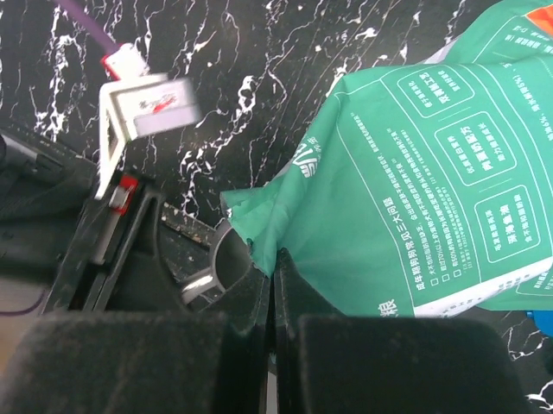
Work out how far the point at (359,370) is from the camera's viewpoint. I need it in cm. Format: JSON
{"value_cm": 2.9}
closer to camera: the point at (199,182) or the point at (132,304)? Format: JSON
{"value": "point at (132,304)"}
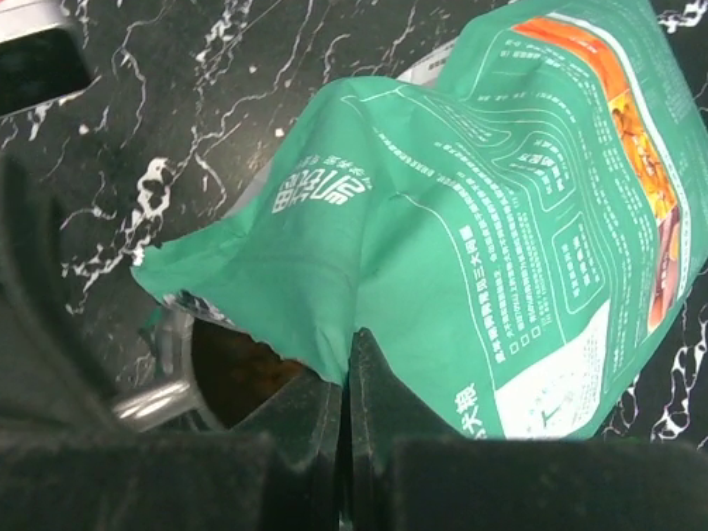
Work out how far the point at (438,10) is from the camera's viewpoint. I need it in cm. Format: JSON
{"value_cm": 41.6}
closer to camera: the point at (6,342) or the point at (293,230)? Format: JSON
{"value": "point at (293,230)"}
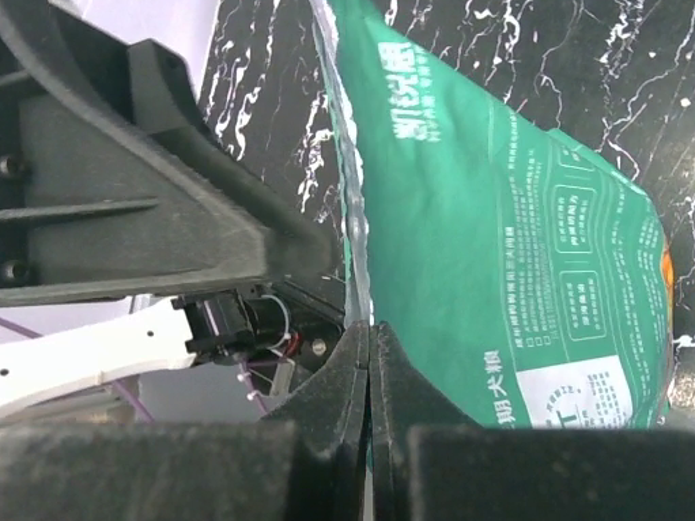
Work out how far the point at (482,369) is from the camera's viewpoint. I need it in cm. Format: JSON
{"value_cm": 17.1}
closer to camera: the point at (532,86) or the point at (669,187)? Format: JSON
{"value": "point at (669,187)"}
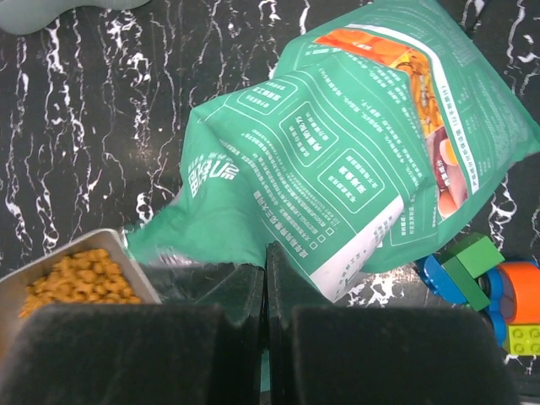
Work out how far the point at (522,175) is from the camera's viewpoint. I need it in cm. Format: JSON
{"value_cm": 37.3}
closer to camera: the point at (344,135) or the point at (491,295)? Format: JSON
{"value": "point at (344,135)"}
